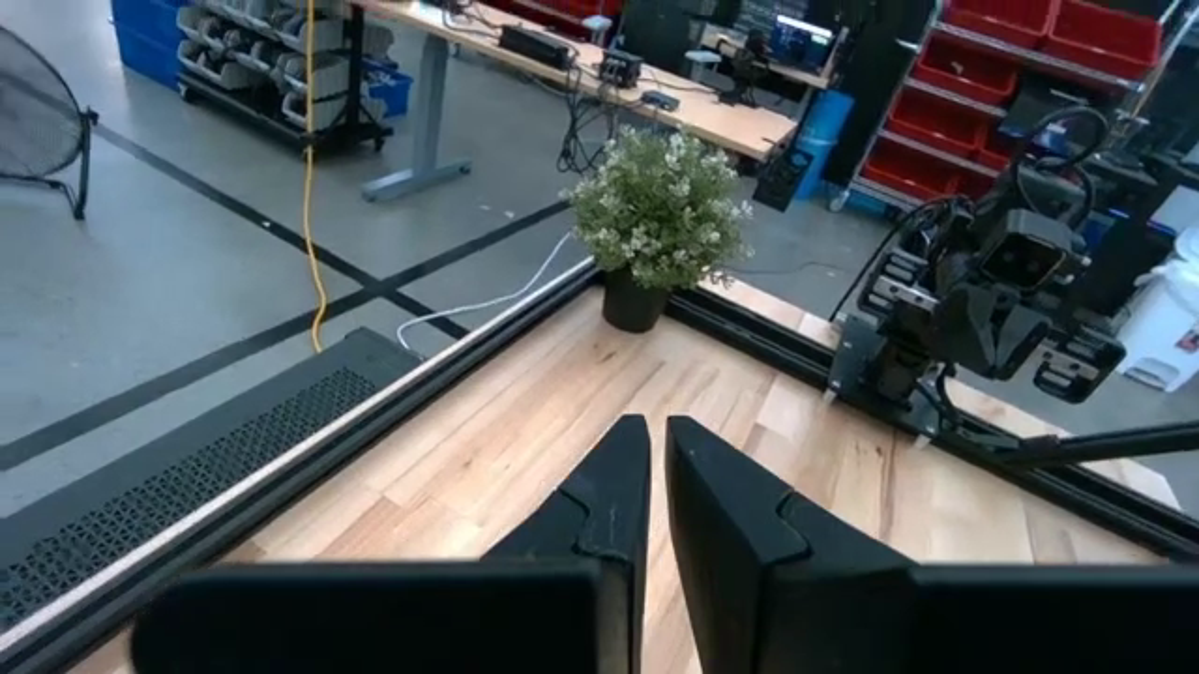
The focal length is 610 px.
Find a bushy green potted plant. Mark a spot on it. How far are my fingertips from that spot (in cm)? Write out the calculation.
Where the fingertips would meet: at (660, 448), depth ≈ 11.0 cm
Bushy green potted plant: at (660, 214), depth ≈ 59.9 cm
Forward = object depth - fingertip depth = 59.9 - 11.0 = 48.9 cm
Right of the fingertips ≈ 4.5 cm
Down from the fingertips ≈ -14.5 cm
Straight-line distance = sqrt(forward^2 + right^2 + down^2) = sqrt(48.9^2 + 4.5^2 + (-14.5)^2) = 51.2 cm
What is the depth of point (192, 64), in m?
2.834
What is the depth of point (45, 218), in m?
1.964
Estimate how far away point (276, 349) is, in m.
1.756
